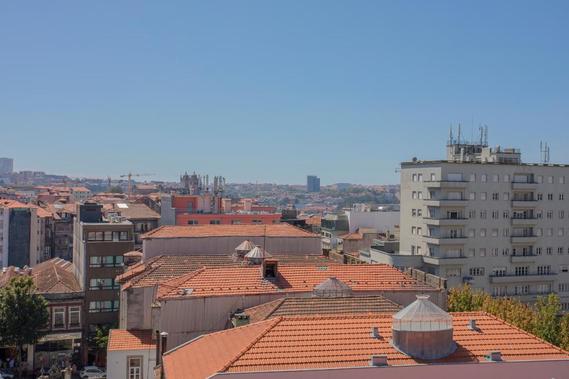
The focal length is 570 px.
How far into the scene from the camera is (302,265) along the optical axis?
105 ft

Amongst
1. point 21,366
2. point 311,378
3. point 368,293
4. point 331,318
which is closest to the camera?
point 311,378

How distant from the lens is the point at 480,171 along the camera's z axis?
56.1m

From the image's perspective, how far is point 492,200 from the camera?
5691 cm

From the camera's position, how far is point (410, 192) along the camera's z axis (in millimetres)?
59094

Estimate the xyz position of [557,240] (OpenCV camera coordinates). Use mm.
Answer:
(28184, 5237, 58844)

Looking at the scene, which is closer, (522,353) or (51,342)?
(522,353)

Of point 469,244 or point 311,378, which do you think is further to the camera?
point 469,244

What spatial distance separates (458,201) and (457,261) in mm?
5787

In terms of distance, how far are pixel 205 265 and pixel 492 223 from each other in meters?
33.1

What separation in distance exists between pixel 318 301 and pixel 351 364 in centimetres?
817

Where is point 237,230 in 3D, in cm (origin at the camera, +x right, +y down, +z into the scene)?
(-344, 303, 4172)

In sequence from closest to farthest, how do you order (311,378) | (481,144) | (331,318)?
(311,378) → (331,318) → (481,144)

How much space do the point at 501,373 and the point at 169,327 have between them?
1455cm

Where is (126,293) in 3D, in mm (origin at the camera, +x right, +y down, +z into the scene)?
(-8877, 5818, 31984)

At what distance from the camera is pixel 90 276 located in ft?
168

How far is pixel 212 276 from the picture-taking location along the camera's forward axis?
29.1 m

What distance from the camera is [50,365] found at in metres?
47.6

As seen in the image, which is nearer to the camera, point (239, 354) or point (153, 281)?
point (239, 354)

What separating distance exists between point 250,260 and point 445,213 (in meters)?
27.8

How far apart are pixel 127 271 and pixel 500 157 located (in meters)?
45.9

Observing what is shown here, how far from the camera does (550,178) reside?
192ft

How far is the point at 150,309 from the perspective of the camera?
104 ft
